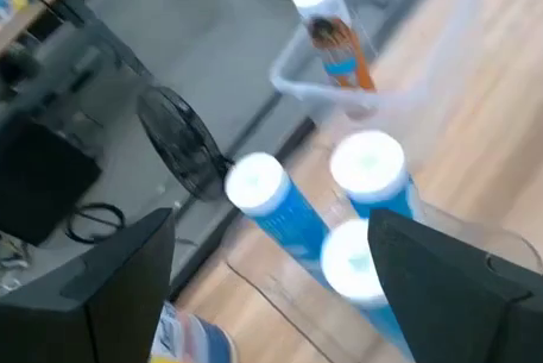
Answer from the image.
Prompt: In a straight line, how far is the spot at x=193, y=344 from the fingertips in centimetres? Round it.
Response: It's 33 cm.

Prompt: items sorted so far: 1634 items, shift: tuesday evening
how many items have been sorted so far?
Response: 1634 items have been sorted so far.

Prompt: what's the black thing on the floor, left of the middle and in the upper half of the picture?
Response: a fan

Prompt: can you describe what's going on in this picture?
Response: a tilted, blurry view looks down at a wooden tabletop with three blue containers with white tops between two dark gripper fingers. a clear plastic bin holding an orange bottle with a blue label sits near the top, and another container is partly in view at the bottom. past the table edge there's a grey floor with a black fan, a dark boxy thing and some cable.

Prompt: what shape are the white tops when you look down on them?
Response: round

